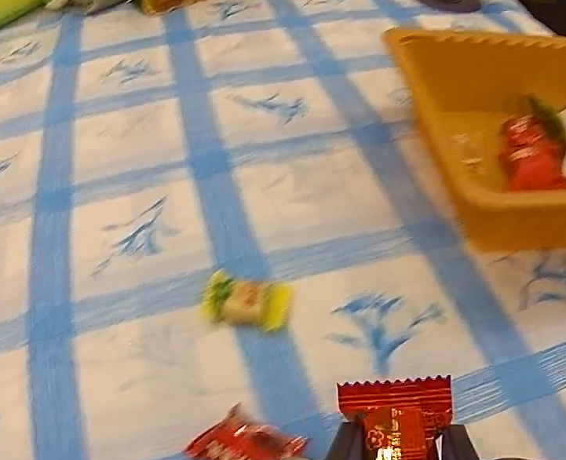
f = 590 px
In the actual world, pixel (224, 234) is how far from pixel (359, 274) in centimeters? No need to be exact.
9 cm
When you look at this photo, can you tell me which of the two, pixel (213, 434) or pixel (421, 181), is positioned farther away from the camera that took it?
pixel (421, 181)
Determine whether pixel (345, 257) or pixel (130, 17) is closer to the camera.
pixel (345, 257)
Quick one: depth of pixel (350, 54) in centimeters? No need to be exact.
54 cm
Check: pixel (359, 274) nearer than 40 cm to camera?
yep
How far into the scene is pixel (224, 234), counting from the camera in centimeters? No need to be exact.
36 cm
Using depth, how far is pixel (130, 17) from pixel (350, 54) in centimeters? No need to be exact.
26 cm
